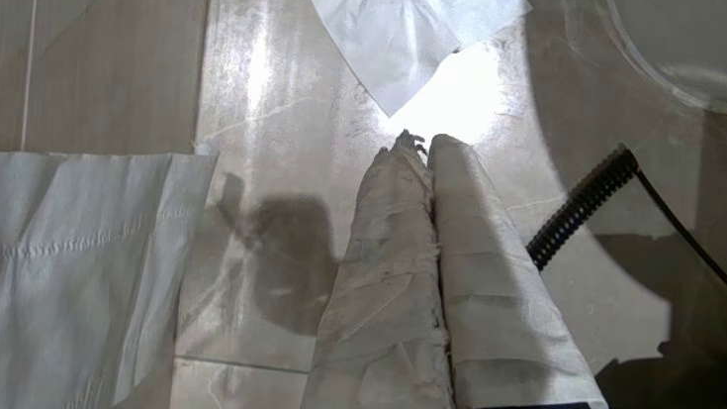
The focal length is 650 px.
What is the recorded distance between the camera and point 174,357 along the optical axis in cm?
59.6

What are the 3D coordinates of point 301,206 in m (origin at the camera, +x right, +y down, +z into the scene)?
(-0.057, 0.002, 0.590)

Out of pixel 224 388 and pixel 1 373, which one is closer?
pixel 1 373

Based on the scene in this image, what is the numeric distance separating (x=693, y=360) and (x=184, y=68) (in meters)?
0.53

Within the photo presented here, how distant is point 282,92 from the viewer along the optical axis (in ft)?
1.92

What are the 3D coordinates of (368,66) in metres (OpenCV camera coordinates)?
(0.005, -0.124, 0.578)

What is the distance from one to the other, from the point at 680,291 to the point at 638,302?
39mm

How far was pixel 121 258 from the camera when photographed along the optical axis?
0.21 meters

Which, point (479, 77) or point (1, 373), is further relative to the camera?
point (479, 77)

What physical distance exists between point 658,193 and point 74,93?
487 mm

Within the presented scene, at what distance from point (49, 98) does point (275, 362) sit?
340 mm

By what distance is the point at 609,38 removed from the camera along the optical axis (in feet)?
1.91

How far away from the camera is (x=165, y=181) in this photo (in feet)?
0.76

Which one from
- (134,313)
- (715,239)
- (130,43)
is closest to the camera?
(134,313)

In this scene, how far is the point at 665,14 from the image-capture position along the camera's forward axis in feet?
1.68

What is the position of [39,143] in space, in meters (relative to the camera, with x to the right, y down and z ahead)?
(-0.171, -0.032, 0.334)

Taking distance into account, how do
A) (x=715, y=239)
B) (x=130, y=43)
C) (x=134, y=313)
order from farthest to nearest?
(x=715, y=239)
(x=130, y=43)
(x=134, y=313)

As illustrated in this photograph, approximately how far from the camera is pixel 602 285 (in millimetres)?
584

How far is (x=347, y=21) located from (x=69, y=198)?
44.6 centimetres

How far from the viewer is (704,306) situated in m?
0.58

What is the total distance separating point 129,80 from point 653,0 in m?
0.42

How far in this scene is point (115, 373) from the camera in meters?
0.22

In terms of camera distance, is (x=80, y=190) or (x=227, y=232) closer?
(x=80, y=190)
